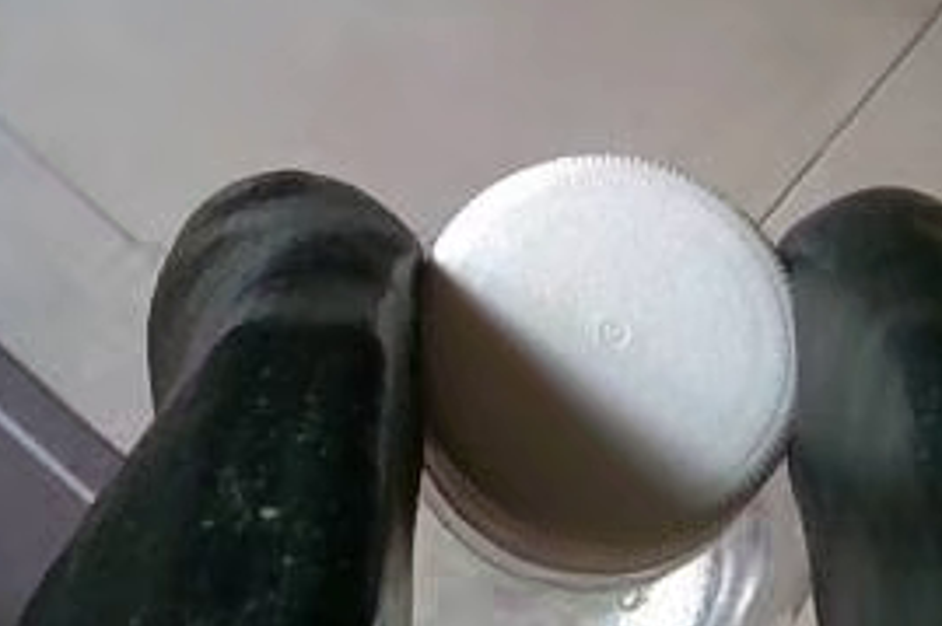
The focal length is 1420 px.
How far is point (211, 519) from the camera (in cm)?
6.0
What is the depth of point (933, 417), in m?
0.069
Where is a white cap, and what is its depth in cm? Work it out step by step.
Position in the image: (607, 309)
Edge pixels: (609, 159), (609, 571)
Size in the image = 571 − 159 = 412 px
Physical size ≈ 2.7 cm
Distance from the camera = focal length × physical size / size in the image = 1420 × 2.7 / 412 = 9.3 cm
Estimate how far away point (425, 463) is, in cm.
9.2
